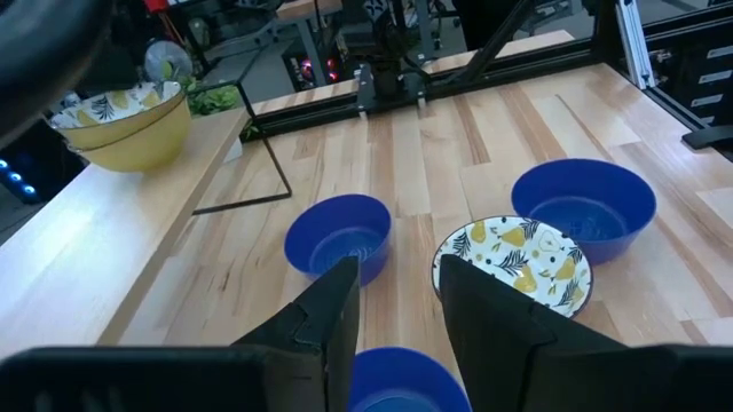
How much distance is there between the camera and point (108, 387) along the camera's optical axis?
0.036 metres

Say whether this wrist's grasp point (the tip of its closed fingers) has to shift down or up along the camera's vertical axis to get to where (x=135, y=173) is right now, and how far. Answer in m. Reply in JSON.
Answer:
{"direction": "up", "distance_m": 0.059}

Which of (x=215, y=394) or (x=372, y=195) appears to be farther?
(x=372, y=195)

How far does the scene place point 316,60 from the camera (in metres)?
2.063

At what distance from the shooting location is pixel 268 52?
3.919m

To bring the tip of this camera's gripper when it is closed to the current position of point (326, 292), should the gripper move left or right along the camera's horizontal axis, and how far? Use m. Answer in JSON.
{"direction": "left", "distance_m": 0.019}

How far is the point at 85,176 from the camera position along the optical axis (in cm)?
43.4

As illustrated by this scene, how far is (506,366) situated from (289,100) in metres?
0.855

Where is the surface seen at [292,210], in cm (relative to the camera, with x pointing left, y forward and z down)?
(11.1, 53.6, 0.0)

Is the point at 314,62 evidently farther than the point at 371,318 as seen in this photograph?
Yes

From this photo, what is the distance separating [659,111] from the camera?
49.5 centimetres

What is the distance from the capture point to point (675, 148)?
437 millimetres

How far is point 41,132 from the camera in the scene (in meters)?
2.851

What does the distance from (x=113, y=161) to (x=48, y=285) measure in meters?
0.123

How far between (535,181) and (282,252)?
0.313 meters

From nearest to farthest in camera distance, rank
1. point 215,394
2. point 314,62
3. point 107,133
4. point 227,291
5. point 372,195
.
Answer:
point 215,394
point 107,133
point 227,291
point 372,195
point 314,62

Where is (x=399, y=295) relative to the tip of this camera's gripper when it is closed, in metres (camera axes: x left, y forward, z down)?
(-0.020, 0.269, 0.069)

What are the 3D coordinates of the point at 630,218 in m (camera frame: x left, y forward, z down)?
(-0.256, 0.359, 0.008)

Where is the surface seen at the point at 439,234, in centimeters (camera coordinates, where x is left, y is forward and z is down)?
(-8.1, 42.9, 2.8)

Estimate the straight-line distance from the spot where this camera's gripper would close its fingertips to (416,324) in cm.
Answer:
25.8

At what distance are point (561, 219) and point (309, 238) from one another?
284 mm

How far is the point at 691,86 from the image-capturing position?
643mm

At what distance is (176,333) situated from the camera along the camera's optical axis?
0.415 m

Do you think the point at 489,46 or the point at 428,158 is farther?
the point at 489,46

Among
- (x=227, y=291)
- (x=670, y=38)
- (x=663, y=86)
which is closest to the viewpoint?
(x=227, y=291)

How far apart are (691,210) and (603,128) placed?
172 millimetres

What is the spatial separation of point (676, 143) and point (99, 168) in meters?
0.694
